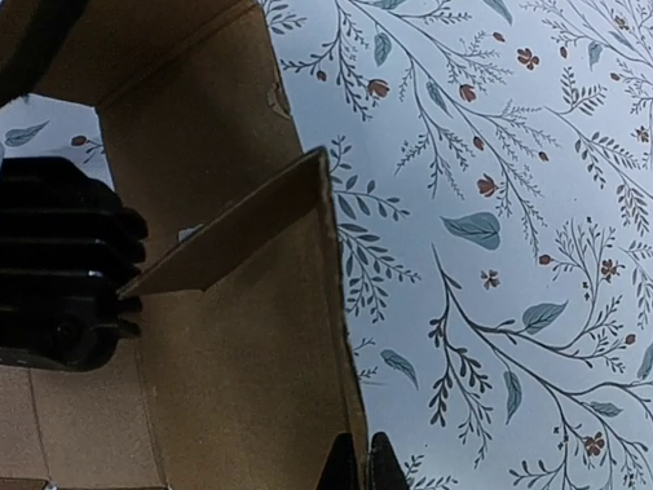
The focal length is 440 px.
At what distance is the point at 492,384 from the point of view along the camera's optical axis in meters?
0.205

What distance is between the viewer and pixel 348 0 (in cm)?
22.9

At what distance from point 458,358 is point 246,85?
0.156 metres

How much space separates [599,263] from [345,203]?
0.516 ft

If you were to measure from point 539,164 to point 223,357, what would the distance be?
19.9 cm

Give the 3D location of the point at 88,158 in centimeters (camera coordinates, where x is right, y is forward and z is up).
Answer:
(-11.6, 19.1, 4.0)

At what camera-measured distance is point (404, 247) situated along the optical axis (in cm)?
20.9

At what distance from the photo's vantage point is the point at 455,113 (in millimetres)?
227

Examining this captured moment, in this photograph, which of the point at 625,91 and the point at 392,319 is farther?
the point at 625,91

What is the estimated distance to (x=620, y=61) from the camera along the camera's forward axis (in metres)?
0.264

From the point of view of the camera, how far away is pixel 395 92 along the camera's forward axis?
223mm

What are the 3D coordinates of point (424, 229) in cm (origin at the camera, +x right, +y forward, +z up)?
(4.8, 21.2, 0.7)

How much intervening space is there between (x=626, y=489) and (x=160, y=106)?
336 millimetres

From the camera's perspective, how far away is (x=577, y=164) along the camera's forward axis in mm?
237

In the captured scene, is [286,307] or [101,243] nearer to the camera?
[101,243]

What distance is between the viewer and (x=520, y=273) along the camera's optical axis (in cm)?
21.7

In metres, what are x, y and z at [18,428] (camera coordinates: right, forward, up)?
(-0.145, 0.161, -0.087)

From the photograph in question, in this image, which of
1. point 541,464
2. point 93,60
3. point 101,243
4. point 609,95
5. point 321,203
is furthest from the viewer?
point 609,95

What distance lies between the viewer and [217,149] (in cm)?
14.7

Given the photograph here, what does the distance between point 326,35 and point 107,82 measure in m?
0.119

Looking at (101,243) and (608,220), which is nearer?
(101,243)

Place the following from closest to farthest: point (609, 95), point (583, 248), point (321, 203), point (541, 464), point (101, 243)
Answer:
point (101, 243), point (321, 203), point (541, 464), point (583, 248), point (609, 95)

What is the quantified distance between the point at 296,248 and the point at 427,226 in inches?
3.94
